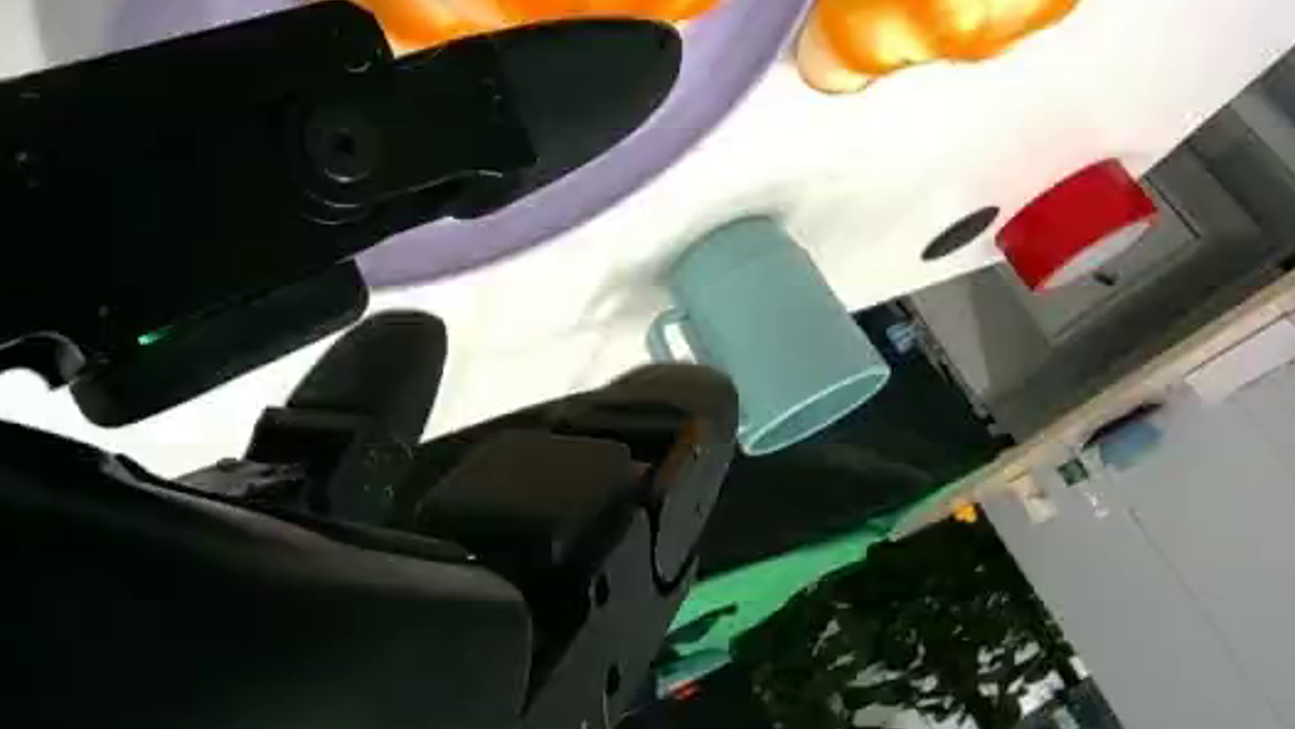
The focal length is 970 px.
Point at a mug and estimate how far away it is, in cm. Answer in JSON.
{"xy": [757, 314], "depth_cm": 43.8}
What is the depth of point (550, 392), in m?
0.55
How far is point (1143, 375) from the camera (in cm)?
164.5
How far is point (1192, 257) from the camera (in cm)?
163.5
